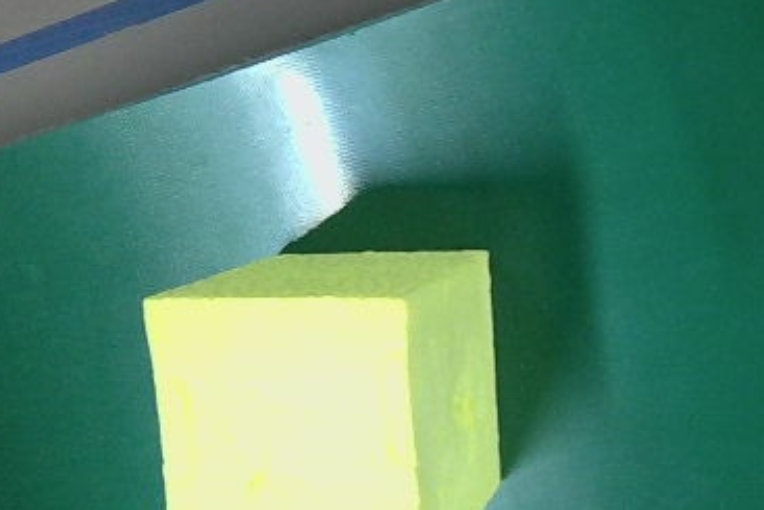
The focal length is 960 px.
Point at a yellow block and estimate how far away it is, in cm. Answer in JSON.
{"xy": [325, 381], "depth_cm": 18.6}
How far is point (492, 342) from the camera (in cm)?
24.4
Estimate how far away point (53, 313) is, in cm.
28.1
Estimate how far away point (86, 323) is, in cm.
27.9
